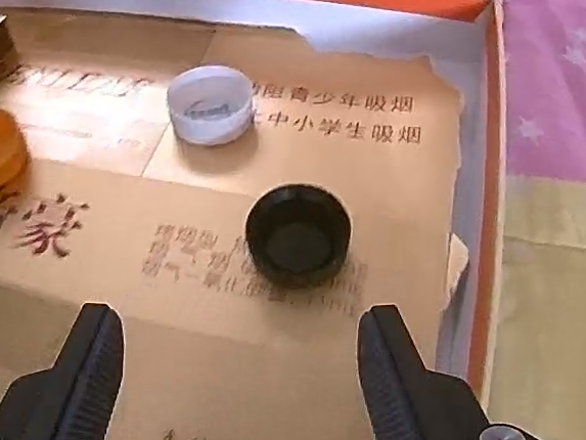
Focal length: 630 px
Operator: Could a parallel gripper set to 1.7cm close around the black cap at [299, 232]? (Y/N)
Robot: N
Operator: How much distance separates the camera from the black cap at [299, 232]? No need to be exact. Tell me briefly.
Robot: That's 19cm.
